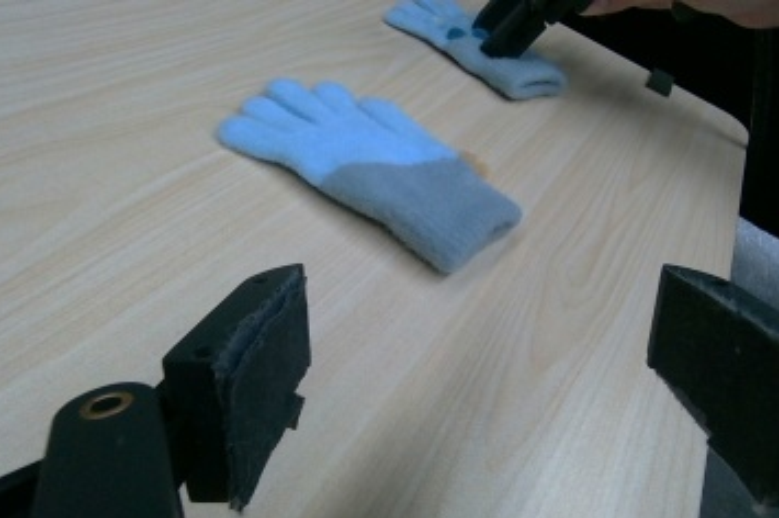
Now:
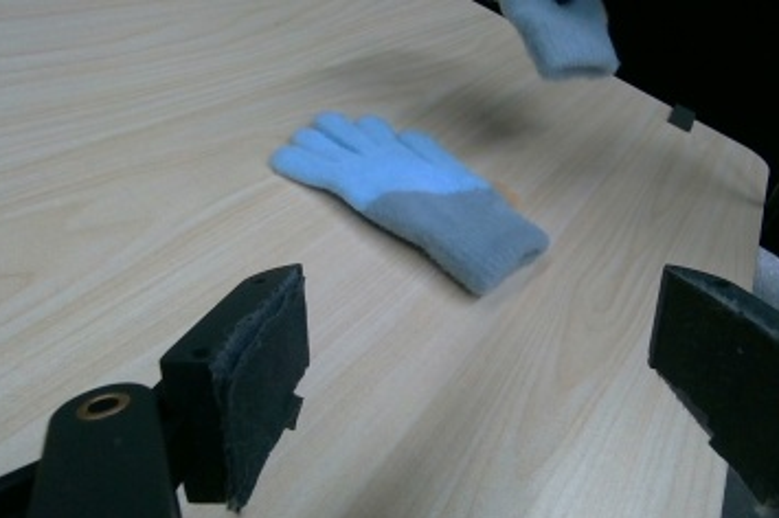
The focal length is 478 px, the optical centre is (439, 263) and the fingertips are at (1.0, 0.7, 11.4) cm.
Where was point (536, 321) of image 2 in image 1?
[508, 299]
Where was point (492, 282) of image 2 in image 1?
[460, 258]
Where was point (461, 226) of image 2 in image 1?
[426, 200]
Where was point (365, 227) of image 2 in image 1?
[322, 202]
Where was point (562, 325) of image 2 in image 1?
[536, 303]
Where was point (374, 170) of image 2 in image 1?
[331, 140]
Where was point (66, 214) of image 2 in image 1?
out of view
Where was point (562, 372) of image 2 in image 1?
[536, 352]
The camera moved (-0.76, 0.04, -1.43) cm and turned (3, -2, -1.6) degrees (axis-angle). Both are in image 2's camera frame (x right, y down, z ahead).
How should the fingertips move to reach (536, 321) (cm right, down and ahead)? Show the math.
Same point in image 1: (508, 299)
Lens distortion: small
Without the rotation = (508, 299) rotated by (-3, 2, 1.6) degrees = (524, 327)
Shift in x = 524 - 536 = -12 px
Pixels from centre = 524 - 439 = 85 px
Depth = (focal length · move right - pixels from centre · move ahead) / shift = (478 · (-0.76) - 85 · (-1.43)) / (-12) = (-363.28 - (-121.55)) / (-12) = -241.73 / (-12) = 20.1 cm
Right of the camera = (x - centre x) · depth / focal length = (536 - 439) · 20.1 / 478 = 4.1 cm
Down from the camera = (y - centre y) · depth / focal length = (321 - 263) · 20.1 / 478 = 2.4 cm
From the fingertips = (right, down, depth) - fingertips = (4.1, 2.4, 20.1) - (1.0, 0.7, 11.4) = (3.1, 1.7, 8.7) cm
Between the fingers? no
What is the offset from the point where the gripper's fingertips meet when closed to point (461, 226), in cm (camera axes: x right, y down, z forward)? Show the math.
Same point in image 1: (426, 200)
Lens distortion: small
Without the rotation = (426, 200) rotated by (-3, 2, 1.6) degrees = (444, 225)
Shift in x = 444 - 461 = -17 px
Pixels from centre = 444 - 439 = 5 px
Depth = (focal length · move right - pixels from centre · move ahead) / shift = (478 · (-0.76) - 5 · (-1.43)) / (-17) = (-363.28 - (-7.15)) / (-17) = -356.13 / (-17) = 20.9 cm
Right of the camera = (x - centre x) · depth / focal length = (461 - 439) · 20.9 / 478 = 1.0 cm
Down from the camera = (y - centre y) · depth / focal length = (226 - 263) · 20.9 / 478 = -1.6 cm
From the fingertips = (right, down, depth) - fingertips = (1.0, -1.6, 20.9) - (1.0, 0.7, 11.4) = (0.0, -2.3, 9.5) cm
Between the fingers? no
